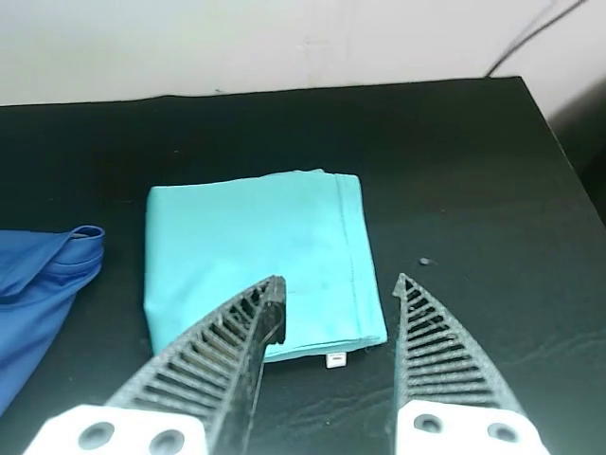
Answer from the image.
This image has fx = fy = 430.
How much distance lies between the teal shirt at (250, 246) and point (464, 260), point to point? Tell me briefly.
18.9 centimetres or so.
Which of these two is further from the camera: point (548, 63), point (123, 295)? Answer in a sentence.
My answer is point (548, 63).
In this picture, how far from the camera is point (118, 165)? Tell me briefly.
37.8 centimetres, roughly.
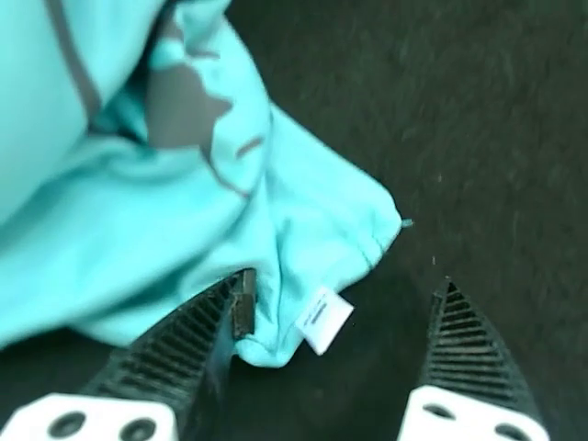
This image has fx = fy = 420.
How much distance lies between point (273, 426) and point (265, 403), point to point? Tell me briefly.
0.7 centimetres or so.
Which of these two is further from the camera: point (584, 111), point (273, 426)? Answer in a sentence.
My answer is point (584, 111).
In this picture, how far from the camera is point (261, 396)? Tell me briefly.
12.2 centimetres, roughly.
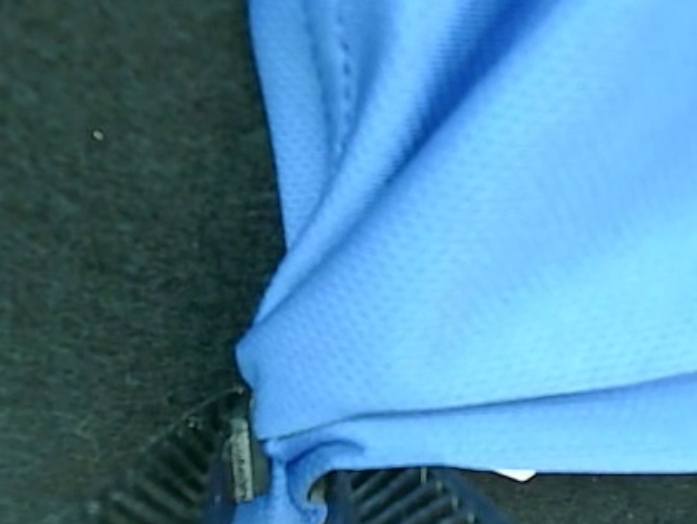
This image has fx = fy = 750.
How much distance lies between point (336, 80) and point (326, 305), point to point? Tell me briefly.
3.2 centimetres or so.
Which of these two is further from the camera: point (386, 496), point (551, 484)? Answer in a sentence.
My answer is point (551, 484).
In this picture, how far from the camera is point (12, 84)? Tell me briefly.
10.5 centimetres, roughly.
